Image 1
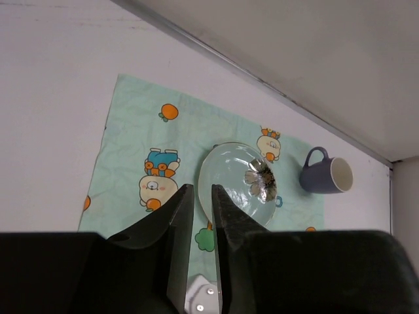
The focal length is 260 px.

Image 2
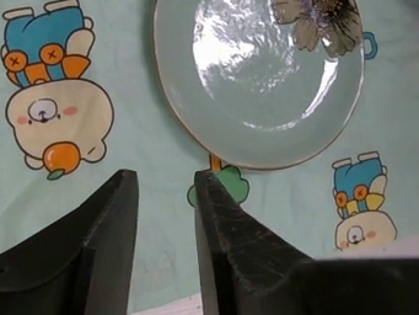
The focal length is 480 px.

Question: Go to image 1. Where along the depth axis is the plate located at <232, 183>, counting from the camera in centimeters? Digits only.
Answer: 54.6

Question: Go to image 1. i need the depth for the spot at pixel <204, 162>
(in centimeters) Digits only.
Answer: 51.7

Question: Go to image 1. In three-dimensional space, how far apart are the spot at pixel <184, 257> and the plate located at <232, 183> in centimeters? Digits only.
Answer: 43.6

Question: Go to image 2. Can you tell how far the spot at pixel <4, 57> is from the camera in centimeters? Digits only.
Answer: 31.0

